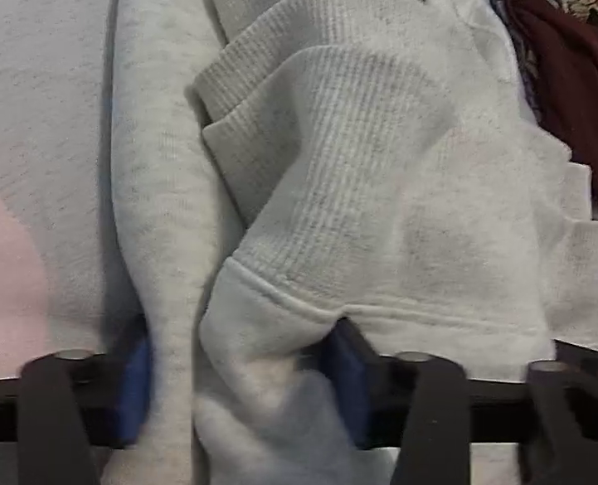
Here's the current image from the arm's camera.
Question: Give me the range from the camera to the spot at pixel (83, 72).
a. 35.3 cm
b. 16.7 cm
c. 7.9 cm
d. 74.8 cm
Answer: b

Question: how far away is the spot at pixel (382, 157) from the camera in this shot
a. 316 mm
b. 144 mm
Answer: b

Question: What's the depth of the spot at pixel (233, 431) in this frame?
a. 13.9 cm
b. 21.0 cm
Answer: a

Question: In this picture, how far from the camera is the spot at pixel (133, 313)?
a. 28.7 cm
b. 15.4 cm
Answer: b

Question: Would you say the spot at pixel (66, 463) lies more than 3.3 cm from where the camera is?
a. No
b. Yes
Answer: b

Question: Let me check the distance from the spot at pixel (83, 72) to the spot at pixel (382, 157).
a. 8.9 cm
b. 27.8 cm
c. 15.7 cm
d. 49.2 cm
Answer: a

